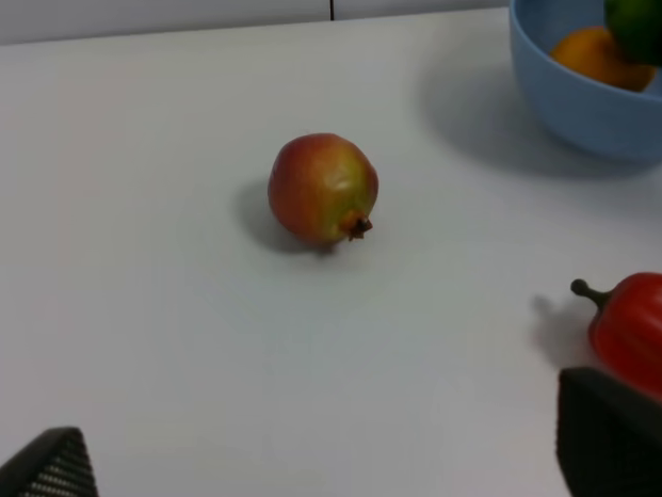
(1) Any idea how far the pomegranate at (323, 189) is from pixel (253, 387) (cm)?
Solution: About 11.6 cm.
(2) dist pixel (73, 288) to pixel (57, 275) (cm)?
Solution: About 1.6 cm.
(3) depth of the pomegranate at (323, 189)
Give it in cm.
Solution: About 36.1 cm.
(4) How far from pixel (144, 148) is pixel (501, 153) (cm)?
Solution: About 26.5 cm.
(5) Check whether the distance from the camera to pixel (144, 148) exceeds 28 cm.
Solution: Yes.
